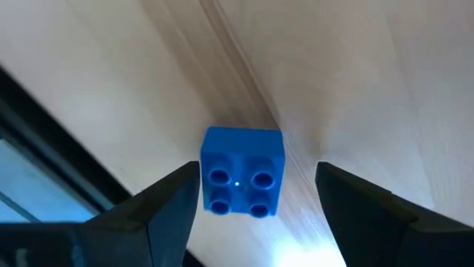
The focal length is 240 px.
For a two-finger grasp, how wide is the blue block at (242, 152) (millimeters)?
approximately 31 millimeters
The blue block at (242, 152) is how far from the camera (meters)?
approximately 0.091 meters
